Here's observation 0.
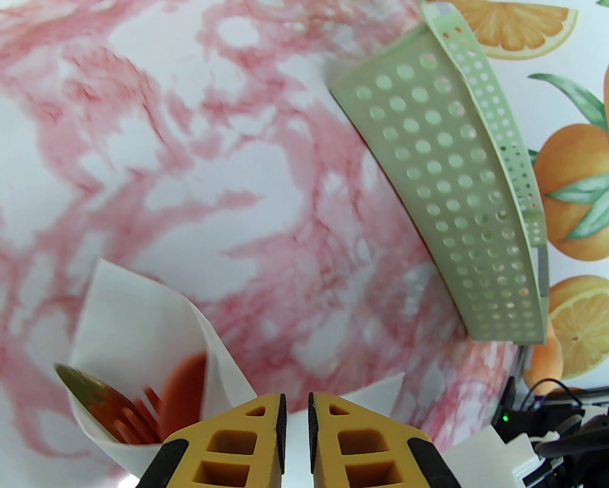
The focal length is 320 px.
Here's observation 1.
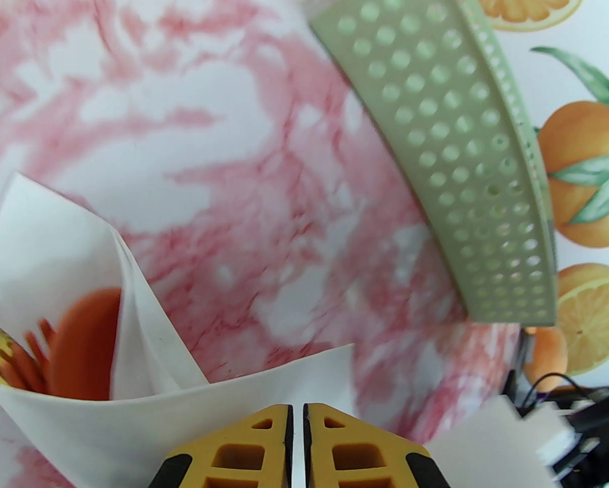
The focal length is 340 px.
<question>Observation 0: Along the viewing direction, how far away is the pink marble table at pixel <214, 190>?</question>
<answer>Looks like 13 cm.</answer>
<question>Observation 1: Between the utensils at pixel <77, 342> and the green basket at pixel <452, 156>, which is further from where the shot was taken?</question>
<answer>The farther one is the green basket.</answer>
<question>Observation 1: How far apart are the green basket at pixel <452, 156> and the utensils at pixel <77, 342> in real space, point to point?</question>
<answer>Looks like 19 cm.</answer>
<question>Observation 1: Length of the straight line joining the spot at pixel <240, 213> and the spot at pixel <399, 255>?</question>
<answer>About 11 cm.</answer>
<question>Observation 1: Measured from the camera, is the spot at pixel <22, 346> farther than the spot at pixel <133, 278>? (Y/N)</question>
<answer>N</answer>
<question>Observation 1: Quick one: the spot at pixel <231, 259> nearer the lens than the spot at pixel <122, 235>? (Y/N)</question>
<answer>N</answer>
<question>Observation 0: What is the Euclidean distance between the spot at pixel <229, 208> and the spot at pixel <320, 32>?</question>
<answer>roughly 16 cm</answer>
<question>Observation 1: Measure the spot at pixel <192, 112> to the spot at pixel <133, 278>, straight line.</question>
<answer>Estimated: 6 cm.</answer>
